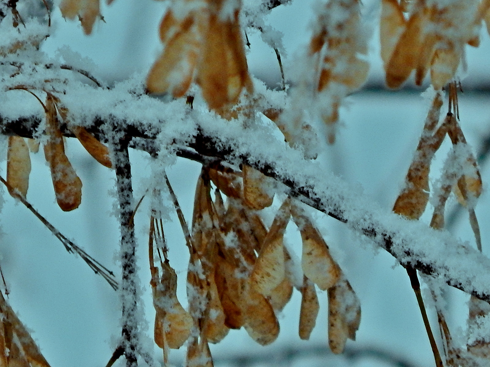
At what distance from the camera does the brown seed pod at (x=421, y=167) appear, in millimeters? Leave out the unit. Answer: 187
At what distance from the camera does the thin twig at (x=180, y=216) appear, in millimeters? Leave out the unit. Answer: 188
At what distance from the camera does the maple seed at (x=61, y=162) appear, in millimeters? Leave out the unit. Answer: 183
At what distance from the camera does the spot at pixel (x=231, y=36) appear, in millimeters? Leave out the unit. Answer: 127
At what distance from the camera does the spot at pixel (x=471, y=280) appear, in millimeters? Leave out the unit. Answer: 175
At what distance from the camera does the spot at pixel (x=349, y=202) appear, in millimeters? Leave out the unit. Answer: 181
